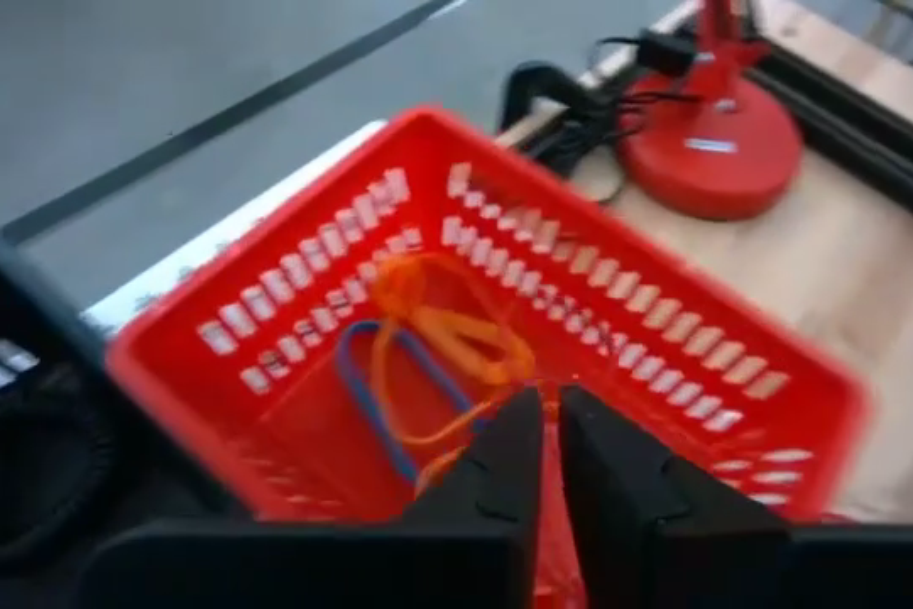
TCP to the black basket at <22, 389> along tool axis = 1.8 inches.
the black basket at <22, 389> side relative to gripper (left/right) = Left.
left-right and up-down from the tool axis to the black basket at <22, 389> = Left 6.0 inches / down 0.9 inches.
